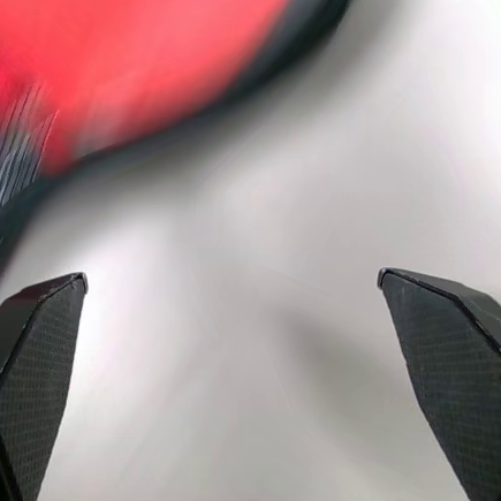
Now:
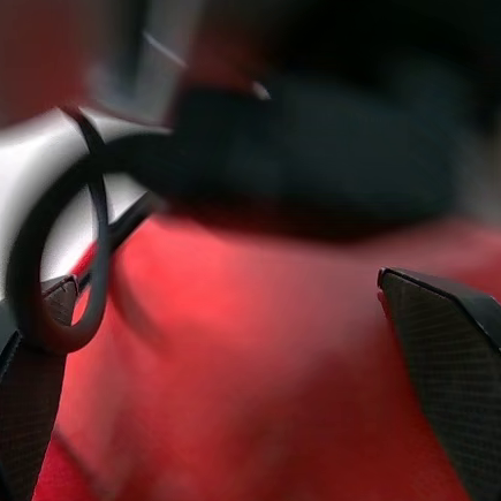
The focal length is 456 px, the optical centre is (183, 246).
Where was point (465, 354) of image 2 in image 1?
on the gripper
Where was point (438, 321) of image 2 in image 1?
on the gripper
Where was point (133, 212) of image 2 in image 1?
out of view
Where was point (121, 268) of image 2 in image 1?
out of view
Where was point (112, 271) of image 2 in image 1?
out of view
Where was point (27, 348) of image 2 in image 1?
on the gripper
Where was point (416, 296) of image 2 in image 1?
on the gripper
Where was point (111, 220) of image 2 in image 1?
out of view
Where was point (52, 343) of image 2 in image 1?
on the gripper
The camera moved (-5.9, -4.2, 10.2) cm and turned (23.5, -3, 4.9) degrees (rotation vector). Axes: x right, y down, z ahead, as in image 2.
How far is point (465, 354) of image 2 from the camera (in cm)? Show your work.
In image 1: it moves with the camera, so can't triangulate
Estimated depth ≈ 7.3 cm
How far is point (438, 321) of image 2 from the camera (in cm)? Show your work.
In image 1: it moves with the camera, so can't triangulate
Estimated depth ≈ 8.0 cm
